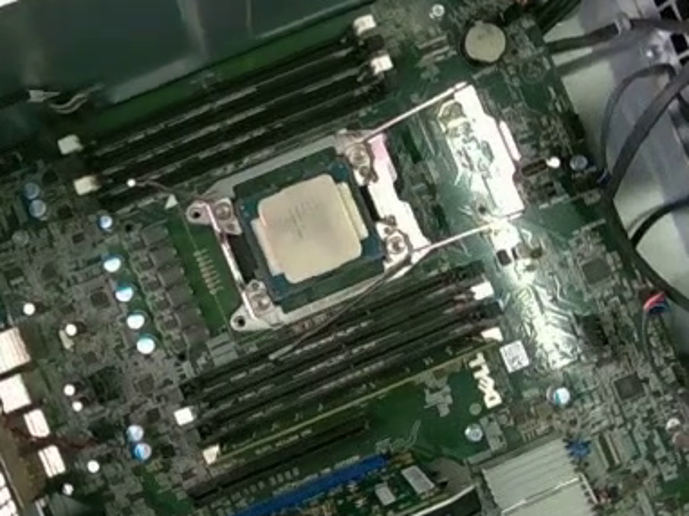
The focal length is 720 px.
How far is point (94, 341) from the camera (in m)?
0.339
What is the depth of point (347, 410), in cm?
34.1
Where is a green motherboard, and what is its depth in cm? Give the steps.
Pixel: (280, 302)
Edges: (23, 473), (608, 244)
Span in pixels = sqrt((608 - 23)**2 + (473 - 244)**2) = 628 px
Real span ~ 29.5 cm
Distance = focal length * real span / span in pixels = 720 * 29.5 / 628 = 33.8 cm
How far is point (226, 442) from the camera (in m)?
0.337
